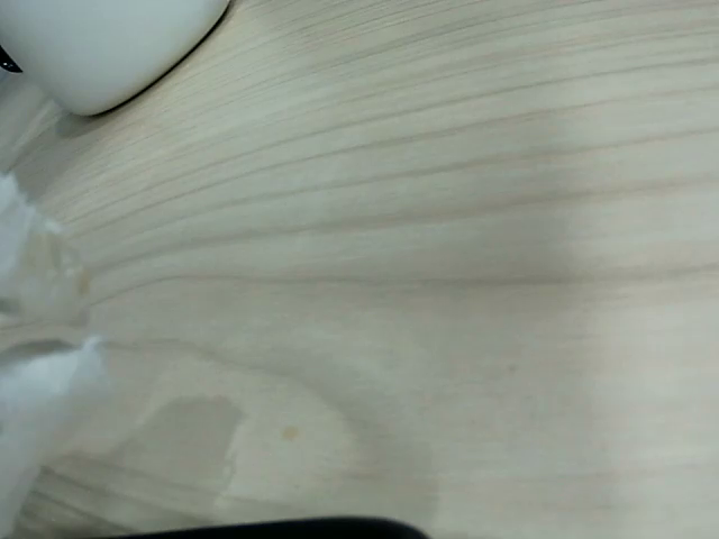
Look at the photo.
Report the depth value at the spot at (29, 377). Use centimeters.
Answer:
About 11.9 centimeters
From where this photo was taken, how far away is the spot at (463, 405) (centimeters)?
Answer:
About 7.4 centimeters
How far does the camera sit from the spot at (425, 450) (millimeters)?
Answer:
About 73 millimeters
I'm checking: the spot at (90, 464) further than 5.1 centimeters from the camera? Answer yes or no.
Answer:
Yes
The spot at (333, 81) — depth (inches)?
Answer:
About 5.2 inches
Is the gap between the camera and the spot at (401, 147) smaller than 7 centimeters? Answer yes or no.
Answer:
No
